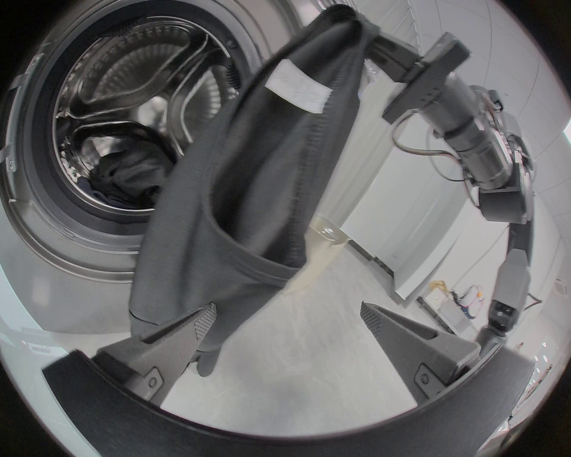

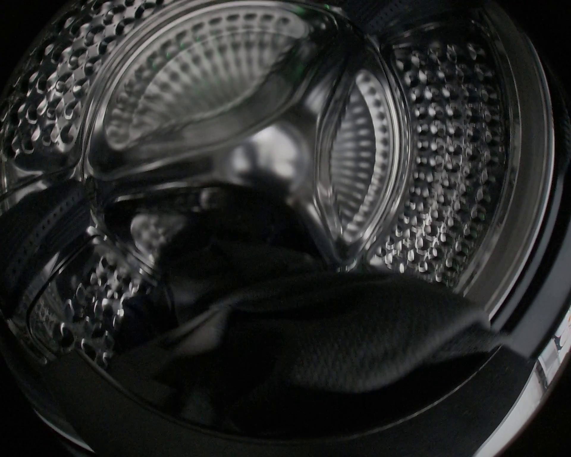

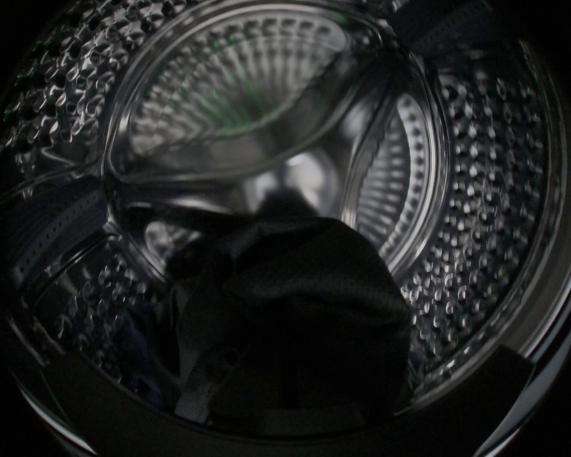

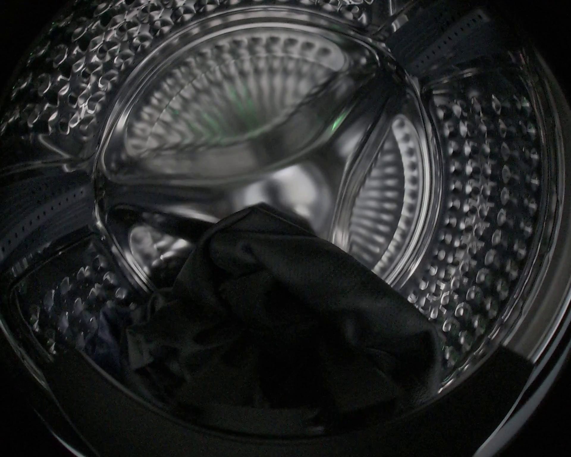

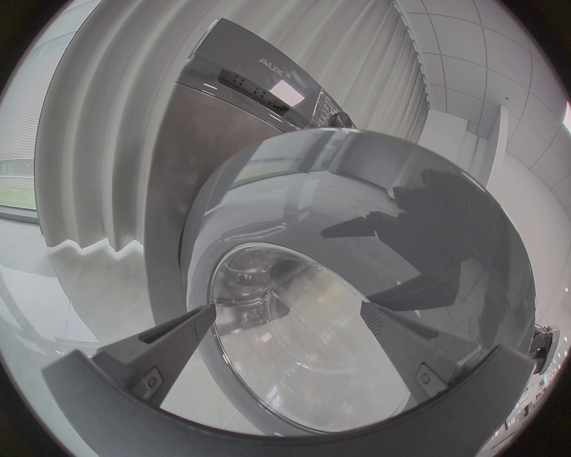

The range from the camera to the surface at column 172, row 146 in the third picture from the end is 0.12 m.
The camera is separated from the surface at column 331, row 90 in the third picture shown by 0.11 m.
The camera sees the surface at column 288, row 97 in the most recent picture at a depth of 0.20 m.
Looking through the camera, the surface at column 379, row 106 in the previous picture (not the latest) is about 0.14 m away.
